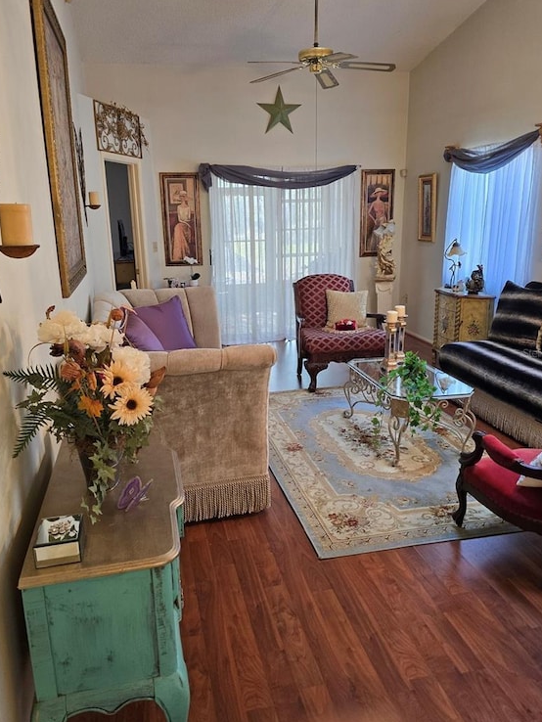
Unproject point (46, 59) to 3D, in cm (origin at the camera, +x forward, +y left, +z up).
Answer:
(237, 103, 138)

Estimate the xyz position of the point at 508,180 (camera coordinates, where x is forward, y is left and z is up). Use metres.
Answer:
(5.07, -2.27, 1.73)

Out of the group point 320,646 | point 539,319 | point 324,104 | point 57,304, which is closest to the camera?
point 320,646

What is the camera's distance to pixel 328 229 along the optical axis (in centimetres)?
680

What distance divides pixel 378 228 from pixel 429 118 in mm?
1398

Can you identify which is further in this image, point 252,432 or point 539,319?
point 539,319

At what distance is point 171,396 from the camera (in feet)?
8.46

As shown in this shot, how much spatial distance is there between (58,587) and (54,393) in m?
0.98

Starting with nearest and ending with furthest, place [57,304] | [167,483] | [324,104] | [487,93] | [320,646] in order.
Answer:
[167,483] → [320,646] → [57,304] → [487,93] → [324,104]

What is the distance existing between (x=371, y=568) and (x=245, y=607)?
0.63m

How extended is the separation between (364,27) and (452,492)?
4838 mm

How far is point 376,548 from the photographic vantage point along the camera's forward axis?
2.65 m

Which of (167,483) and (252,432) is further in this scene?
(252,432)

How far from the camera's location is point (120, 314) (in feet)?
5.33

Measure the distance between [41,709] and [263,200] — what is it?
5.94 meters

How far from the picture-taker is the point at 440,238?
627 cm

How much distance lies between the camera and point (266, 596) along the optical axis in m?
2.34

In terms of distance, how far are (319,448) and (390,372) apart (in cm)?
72

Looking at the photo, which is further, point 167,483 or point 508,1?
point 508,1

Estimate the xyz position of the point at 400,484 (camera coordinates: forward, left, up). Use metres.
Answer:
(3.22, -0.78, -0.75)

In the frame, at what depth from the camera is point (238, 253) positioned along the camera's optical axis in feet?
21.6

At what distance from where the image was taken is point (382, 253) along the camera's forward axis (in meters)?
6.86

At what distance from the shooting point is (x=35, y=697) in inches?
55.7
